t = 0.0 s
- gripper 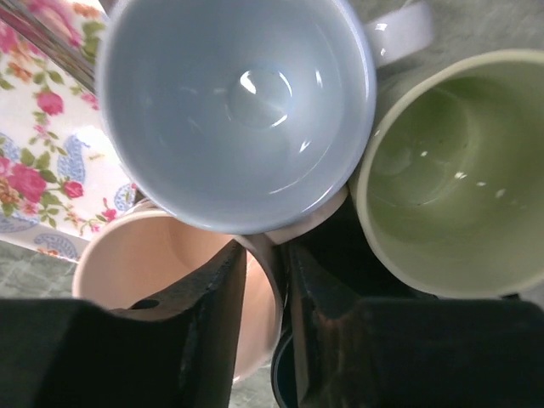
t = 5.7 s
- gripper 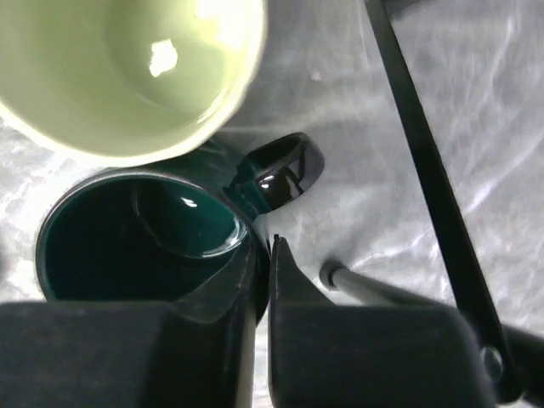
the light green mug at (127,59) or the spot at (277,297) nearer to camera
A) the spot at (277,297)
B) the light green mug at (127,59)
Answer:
A
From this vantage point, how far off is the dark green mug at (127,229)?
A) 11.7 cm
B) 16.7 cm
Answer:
B
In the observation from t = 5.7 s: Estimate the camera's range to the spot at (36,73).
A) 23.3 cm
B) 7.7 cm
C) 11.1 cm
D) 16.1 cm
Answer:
C
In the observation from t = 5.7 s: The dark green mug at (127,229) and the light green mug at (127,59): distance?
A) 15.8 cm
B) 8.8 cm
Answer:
B
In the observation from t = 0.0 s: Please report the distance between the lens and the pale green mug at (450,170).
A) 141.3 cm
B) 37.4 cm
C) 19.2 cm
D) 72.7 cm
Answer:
C
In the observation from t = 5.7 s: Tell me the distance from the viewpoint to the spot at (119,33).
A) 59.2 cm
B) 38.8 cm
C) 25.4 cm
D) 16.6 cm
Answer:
D
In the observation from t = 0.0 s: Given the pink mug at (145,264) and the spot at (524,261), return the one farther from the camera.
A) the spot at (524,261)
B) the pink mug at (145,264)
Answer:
B
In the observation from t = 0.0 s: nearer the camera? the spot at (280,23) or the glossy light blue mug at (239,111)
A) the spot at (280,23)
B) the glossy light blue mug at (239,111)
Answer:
A
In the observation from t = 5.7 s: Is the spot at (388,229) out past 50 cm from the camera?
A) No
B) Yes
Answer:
A
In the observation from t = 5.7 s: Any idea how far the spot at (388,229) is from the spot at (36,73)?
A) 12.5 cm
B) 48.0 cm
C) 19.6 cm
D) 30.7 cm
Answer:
C
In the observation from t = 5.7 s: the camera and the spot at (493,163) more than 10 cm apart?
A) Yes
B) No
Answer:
A
